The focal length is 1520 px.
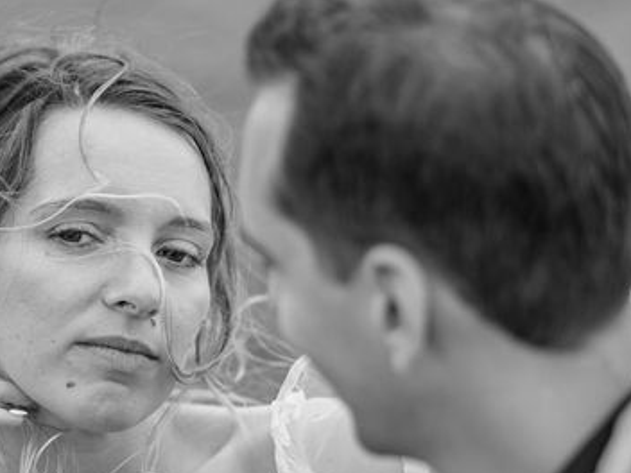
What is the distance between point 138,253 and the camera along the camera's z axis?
3.57 m

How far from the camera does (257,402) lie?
4439 mm

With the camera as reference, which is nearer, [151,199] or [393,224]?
[393,224]

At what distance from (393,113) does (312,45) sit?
7.7 inches

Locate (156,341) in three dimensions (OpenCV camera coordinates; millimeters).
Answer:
(-368, 243, 3528)

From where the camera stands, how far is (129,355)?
352 cm

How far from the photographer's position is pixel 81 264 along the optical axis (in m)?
3.55

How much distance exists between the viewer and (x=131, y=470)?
3975mm

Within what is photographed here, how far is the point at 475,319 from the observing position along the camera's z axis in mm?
2307

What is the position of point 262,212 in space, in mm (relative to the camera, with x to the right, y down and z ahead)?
(-86, -39, 2464)

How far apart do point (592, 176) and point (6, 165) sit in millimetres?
1888

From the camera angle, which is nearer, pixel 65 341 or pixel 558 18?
pixel 558 18

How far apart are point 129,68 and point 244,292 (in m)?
0.73

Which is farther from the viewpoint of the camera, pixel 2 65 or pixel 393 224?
pixel 2 65

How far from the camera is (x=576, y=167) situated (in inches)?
87.8

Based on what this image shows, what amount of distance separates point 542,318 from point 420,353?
190 mm

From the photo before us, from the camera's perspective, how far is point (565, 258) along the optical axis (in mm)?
2279

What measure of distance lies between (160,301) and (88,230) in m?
0.26

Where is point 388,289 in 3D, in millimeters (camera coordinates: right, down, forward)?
(110, 80, 2335)

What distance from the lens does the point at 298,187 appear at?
237cm

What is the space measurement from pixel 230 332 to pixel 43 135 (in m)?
0.74
